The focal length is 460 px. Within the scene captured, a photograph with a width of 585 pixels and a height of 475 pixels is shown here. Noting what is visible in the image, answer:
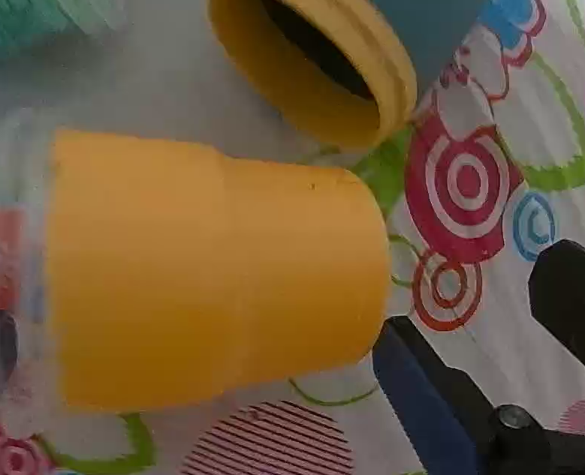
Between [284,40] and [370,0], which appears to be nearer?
[370,0]

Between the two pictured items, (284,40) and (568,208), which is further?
(568,208)

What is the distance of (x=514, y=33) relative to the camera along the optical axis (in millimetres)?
177

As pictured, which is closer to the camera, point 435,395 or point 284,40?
point 435,395

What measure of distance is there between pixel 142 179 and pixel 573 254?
0.09 m

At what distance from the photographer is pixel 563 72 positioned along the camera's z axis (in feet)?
0.60

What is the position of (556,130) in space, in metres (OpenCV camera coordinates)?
(0.119, -0.042, 0.177)

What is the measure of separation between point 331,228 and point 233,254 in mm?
23

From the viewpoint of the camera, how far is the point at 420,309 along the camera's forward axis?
0.16 metres

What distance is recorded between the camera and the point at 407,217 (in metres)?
0.16

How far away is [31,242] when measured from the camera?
66 mm

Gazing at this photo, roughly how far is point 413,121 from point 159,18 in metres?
0.10

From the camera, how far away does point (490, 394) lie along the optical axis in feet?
0.53

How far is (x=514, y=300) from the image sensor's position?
165 mm

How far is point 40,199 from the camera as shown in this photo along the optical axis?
68 mm

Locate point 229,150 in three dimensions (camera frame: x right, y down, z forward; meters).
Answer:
(-0.020, -0.028, 0.146)

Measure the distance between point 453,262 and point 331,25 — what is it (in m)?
0.10
